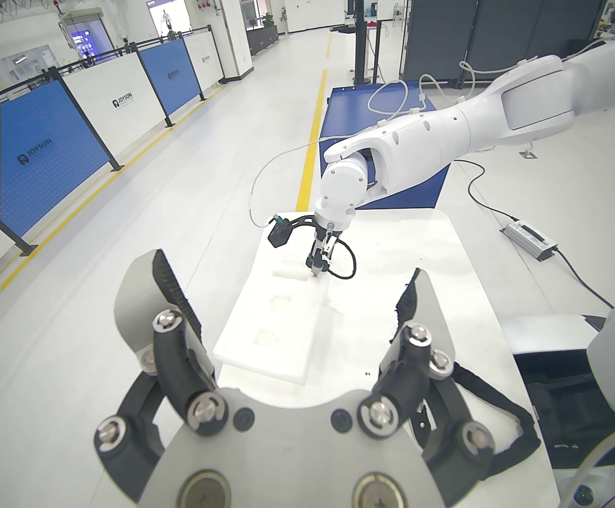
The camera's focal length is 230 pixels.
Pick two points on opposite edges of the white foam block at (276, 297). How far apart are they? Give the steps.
Actual size ~ 20.2 cm
Edge pixels: (243, 288), (320, 310)
Apparent size = sqrt((320 - 243)**2 + (310 - 288)**2) = 80 px
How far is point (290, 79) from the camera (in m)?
4.761
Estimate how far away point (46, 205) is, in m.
2.127
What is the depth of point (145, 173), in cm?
268.9
